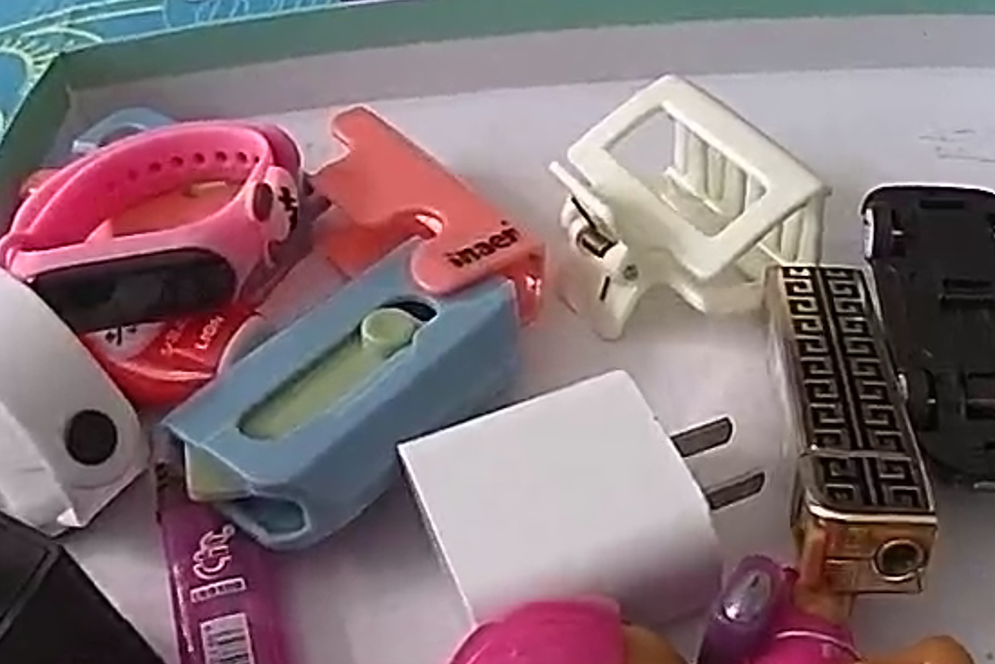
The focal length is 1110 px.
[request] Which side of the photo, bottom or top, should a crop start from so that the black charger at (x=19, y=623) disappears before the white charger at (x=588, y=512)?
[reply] bottom
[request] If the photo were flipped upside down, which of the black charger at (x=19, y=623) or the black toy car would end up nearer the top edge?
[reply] the black charger
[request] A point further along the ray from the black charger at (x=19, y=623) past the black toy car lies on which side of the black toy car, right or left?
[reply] right
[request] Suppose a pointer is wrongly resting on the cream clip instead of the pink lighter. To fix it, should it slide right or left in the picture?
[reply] left
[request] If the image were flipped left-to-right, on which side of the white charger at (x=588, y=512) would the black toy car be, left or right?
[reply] left
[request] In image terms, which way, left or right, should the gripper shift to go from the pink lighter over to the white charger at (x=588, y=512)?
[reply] right
